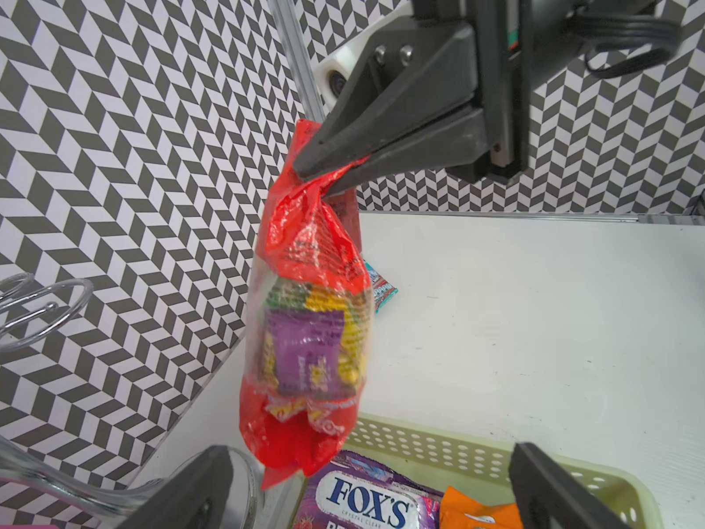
the surface at column 517, row 297 distance to camera (mm):
443
camera depth of the surface at column 212, row 360 (mm):
499
farther from viewpoint the surface at column 478, row 115 vs the surface at column 683, row 133:
surface at column 683, row 133
farther from lens, the surface at column 191, row 506 or the surface at column 431, row 59:
surface at column 431, row 59
the surface at column 637, row 495 depth (mm):
199
true distance the surface at column 212, row 360 to the surface at column 191, row 506 (mm):
485
d(the surface at column 683, row 133, the surface at column 431, row 59) (mm):
585
measured distance the surface at column 478, row 115 to the surface at column 517, row 297 (mm):
387
